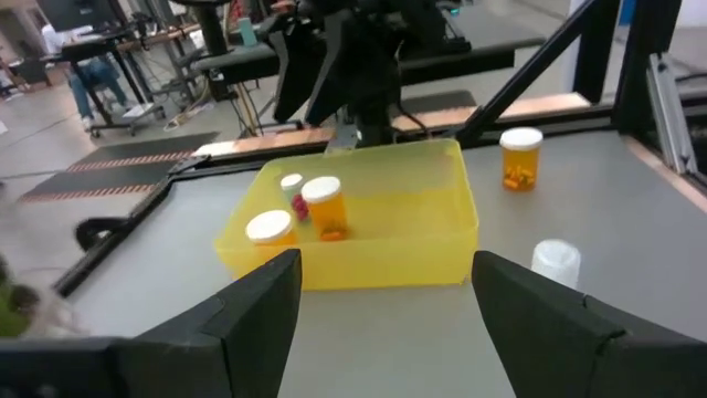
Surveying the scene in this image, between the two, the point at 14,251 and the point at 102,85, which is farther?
the point at 102,85

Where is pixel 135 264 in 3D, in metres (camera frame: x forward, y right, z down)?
(0.455, -0.284, 0.080)

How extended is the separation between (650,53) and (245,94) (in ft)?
3.005

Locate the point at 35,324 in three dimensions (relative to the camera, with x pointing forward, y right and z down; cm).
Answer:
(21.6, -19.5, 7.4)

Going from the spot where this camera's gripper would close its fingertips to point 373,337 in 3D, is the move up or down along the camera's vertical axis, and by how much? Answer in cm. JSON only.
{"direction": "down", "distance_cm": 9.6}

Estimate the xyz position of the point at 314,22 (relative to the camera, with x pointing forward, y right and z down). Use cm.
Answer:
(30.2, -3.6, -15.3)

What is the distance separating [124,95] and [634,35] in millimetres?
4544

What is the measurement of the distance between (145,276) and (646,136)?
663 mm

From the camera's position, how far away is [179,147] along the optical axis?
3132mm

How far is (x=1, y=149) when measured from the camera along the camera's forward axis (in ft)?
12.706

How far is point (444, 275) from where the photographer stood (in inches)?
12.92

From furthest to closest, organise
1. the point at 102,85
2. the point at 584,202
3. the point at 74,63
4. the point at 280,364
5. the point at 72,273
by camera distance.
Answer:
1. the point at 102,85
2. the point at 74,63
3. the point at 72,273
4. the point at 584,202
5. the point at 280,364

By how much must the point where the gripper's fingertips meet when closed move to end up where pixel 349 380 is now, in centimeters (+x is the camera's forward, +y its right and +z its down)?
(16.7, -1.6, 11.9)

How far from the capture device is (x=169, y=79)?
4.048 meters

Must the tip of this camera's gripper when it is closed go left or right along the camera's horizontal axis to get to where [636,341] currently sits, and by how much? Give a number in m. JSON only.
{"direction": "right", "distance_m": 0.034}

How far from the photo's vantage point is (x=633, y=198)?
15.20 inches

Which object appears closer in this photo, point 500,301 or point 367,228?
point 500,301

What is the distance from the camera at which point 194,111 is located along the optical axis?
3833mm

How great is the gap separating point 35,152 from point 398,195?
15.653ft

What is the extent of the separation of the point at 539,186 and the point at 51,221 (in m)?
3.061

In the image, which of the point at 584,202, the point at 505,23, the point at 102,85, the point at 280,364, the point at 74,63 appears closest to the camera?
the point at 280,364

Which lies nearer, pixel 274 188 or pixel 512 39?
pixel 274 188

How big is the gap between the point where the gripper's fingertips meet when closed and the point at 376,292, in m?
0.245

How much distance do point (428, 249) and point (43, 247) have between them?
107.95 inches

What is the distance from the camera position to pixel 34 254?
6.978 ft

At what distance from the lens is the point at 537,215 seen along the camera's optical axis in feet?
1.289

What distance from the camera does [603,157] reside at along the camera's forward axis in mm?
458
